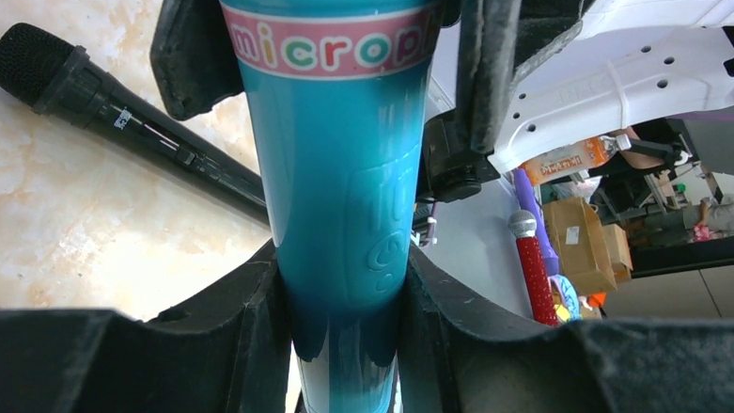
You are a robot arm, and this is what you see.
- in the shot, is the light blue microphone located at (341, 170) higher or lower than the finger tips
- higher
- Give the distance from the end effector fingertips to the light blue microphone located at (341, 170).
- 80 mm
